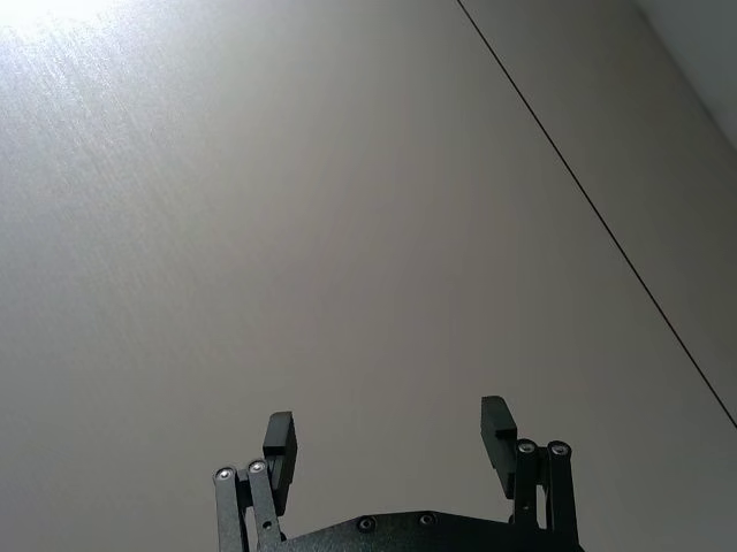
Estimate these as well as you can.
Q1. When you look at this photo, can you tell me which of the two, the surface at 530,138 or the surface at 214,521, is positioned farther away from the camera that took it?
A1. the surface at 530,138

Q2. How far away does the surface at 595,516 sit from the point where this was shot in cm?
A2. 43.5 centimetres

Q3. What's the length of the vector from the surface at 268,165 to the surface at 311,183 in cm?
A3. 4.3 centimetres

Q4. The surface at 247,437 to the surface at 530,138, how far in cm?
A4. 49.1 centimetres

Q5. Camera-to-surface at 247,437 range in cm?
A5. 33.6 centimetres

